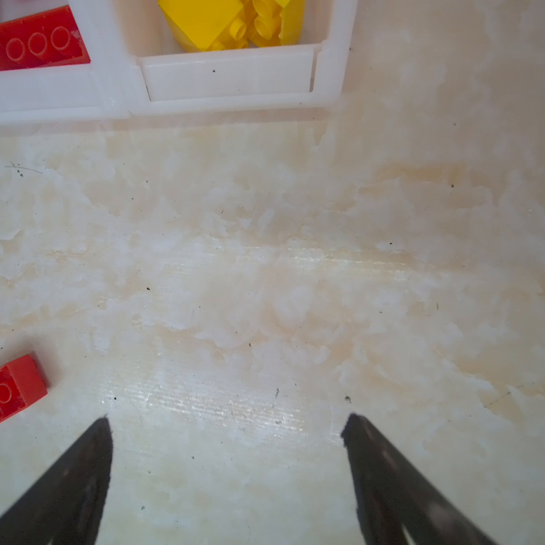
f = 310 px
<question>In the camera view, does sliding the glossy red square plastic brick seen at column 10, row 388 away from the yellow lego seen at column 207, row 23 mean moving it right or left?</question>
<answer>left</answer>
<question>Once the picture is given a quarter turn to the right, is the yellow lego seen at column 207, row 23 positioned higher or lower than the glossy red square plastic brick seen at column 10, row 388?</question>
<answer>lower</answer>
